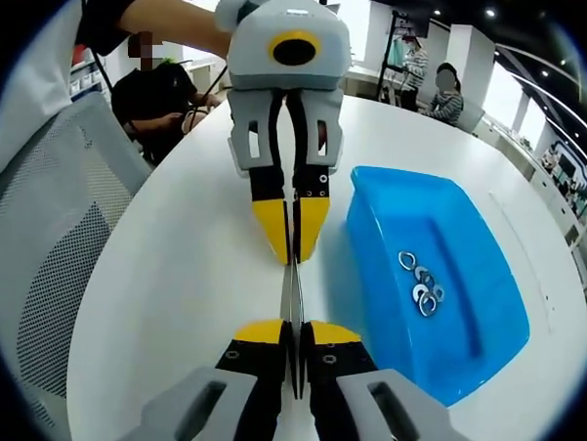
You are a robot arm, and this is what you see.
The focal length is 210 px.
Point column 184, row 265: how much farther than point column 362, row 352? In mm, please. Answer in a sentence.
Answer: The additional distance from the camera to point column 184, row 265, beyond point column 362, row 352, is 74 millimetres.
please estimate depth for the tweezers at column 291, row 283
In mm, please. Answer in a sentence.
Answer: In this image, the depth of the tweezers at column 291, row 283 is roughly 139 millimetres.
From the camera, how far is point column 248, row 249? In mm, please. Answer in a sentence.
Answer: Along the camera's viewing axis, point column 248, row 249 is 158 millimetres out.
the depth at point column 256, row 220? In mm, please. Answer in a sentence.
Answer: Point column 256, row 220 appears at a camera distance of 179 millimetres.
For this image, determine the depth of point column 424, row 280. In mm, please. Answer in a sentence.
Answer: The depth of point column 424, row 280 is 137 millimetres.
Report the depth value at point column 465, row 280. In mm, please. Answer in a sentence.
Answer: The range from the camera to point column 465, row 280 is 133 millimetres.
